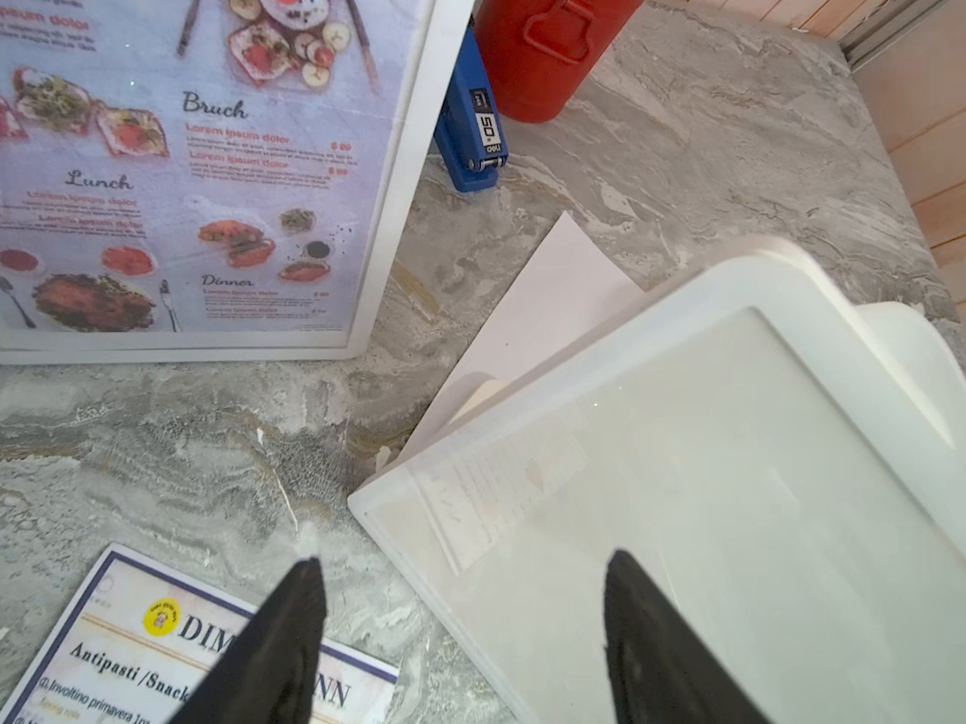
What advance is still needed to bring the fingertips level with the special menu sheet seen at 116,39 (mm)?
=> 74mm
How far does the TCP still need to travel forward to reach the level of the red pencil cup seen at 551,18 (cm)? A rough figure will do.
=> 27cm
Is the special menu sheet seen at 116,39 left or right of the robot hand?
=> left
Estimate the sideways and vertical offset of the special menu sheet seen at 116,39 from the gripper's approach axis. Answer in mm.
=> 86mm to the left / 86mm up
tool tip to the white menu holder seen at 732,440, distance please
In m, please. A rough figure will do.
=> 0.07m
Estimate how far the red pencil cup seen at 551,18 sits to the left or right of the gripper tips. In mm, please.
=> 52mm to the right
